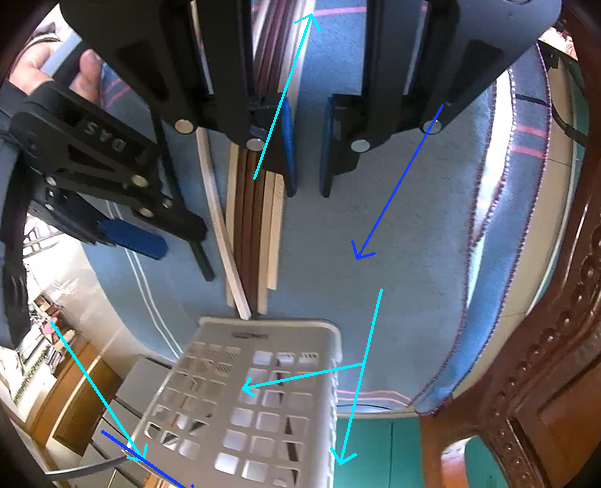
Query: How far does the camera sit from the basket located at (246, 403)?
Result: About 0.122 meters.
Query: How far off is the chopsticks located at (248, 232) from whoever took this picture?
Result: About 0.148 meters.
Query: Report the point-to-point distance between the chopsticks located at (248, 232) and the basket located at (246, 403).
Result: About 0.113 meters.
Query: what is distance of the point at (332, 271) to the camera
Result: About 0.154 meters.
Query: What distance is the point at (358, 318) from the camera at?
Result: About 0.169 meters.
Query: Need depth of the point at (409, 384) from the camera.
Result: About 0.179 meters.
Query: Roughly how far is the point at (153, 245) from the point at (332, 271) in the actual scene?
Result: About 0.140 meters.
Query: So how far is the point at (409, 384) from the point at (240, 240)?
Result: About 0.204 meters.
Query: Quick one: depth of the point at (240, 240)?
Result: About 0.152 meters.
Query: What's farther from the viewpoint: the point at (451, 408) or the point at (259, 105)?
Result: The point at (451, 408).
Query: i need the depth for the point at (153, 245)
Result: About 0.159 meters.
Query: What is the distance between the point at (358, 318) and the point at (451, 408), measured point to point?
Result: About 0.118 meters.
